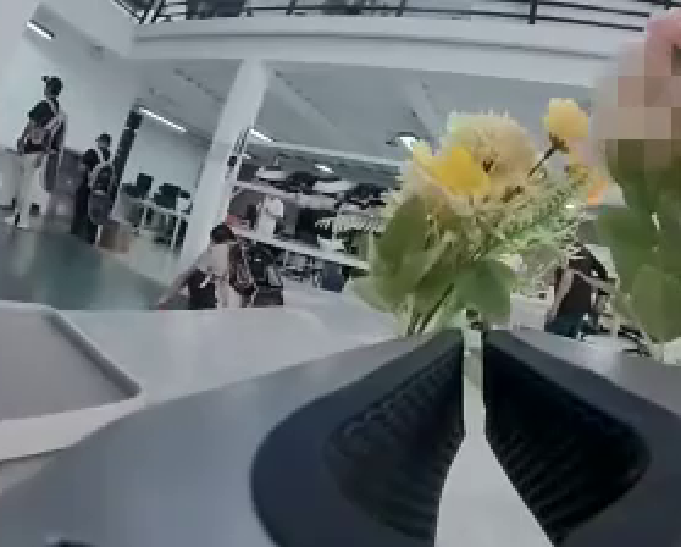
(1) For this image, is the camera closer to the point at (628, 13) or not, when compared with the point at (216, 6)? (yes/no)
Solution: yes
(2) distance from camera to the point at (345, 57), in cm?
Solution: 284
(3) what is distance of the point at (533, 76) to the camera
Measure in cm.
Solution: 211
